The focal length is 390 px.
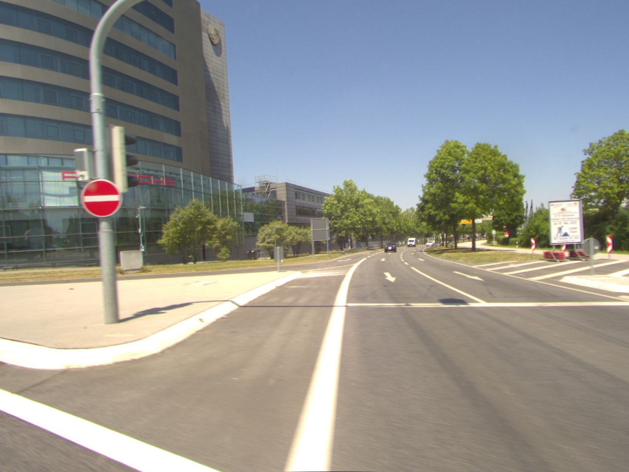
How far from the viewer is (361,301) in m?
10.0

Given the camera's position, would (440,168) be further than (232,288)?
Yes

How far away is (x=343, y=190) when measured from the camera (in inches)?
3102

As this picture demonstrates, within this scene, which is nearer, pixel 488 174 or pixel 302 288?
pixel 302 288

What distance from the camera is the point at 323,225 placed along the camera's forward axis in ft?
154

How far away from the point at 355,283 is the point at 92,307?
9085 millimetres

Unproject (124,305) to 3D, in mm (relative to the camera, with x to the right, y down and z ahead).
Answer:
(-4348, 1520, 8967)

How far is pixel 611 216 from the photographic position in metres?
40.3

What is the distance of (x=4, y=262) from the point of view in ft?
108

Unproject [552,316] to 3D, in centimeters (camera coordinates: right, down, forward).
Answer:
(488, 158, 769)

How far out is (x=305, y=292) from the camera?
12.1 m

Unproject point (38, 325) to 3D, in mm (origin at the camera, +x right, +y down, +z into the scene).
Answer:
(-4721, 1466, 6767)

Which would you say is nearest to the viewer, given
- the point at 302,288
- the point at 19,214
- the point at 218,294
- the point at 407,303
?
the point at 407,303

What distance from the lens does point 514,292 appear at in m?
11.5

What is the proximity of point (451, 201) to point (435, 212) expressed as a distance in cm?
1087

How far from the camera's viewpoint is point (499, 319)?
7453 mm

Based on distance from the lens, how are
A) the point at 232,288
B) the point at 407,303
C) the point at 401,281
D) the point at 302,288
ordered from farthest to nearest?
the point at 401,281
the point at 302,288
the point at 232,288
the point at 407,303

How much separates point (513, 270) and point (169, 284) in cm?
1665

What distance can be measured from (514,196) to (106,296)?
1817 inches

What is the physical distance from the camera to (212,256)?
4978 cm

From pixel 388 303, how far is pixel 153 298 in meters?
6.03

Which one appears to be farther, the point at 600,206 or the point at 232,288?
the point at 600,206

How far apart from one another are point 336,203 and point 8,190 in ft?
174
